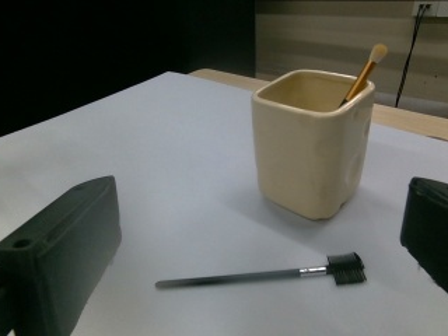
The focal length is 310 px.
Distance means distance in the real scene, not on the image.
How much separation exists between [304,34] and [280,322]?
1.589 metres

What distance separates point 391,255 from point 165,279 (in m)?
0.182

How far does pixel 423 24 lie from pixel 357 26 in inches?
10.40

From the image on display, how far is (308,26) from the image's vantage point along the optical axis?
1503 mm

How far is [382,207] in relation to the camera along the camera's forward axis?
28.0cm

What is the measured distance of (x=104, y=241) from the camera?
80mm

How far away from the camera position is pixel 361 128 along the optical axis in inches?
9.51

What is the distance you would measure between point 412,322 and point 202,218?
186mm

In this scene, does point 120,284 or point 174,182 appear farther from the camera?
point 174,182

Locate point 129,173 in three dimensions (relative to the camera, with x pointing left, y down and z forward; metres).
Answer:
(0.118, 0.006, 0.382)

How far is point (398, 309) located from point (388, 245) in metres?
0.056

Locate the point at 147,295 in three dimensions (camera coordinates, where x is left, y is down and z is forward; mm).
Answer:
(59, 100, 238)

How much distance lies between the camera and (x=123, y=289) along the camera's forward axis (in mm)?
246

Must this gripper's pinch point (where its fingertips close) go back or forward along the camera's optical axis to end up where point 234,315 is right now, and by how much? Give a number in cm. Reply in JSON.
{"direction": "forward", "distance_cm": 10.4}

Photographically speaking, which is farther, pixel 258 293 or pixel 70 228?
pixel 258 293

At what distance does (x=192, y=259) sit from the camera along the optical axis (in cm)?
26.1

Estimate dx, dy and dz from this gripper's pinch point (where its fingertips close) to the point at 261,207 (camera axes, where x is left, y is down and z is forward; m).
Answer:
(-0.025, 0.033, 0.189)

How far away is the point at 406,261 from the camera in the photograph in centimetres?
23.2

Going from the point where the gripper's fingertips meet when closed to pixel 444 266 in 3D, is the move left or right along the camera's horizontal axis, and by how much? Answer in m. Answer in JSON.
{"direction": "right", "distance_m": 0.044}

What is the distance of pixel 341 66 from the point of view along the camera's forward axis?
58.69 inches

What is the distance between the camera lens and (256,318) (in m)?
0.212

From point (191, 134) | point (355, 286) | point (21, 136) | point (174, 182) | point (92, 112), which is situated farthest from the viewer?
point (92, 112)

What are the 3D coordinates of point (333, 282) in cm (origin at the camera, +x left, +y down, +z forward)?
(-8.3, 8.6, 22.7)

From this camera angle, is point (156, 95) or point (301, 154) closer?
point (301, 154)

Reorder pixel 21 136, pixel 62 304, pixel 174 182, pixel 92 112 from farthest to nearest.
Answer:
pixel 92 112
pixel 21 136
pixel 174 182
pixel 62 304

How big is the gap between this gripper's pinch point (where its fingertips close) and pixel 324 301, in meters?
0.149

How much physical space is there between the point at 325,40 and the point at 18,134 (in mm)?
1399
